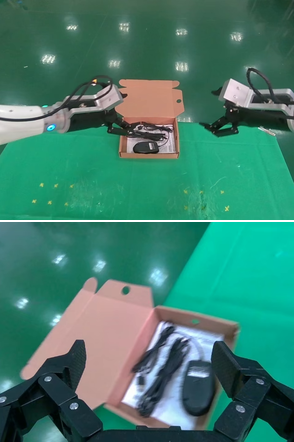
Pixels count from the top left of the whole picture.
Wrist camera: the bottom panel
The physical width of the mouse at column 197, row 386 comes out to 58 mm.
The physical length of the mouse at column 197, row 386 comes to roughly 100 mm.
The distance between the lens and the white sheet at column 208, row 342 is 404 mm.
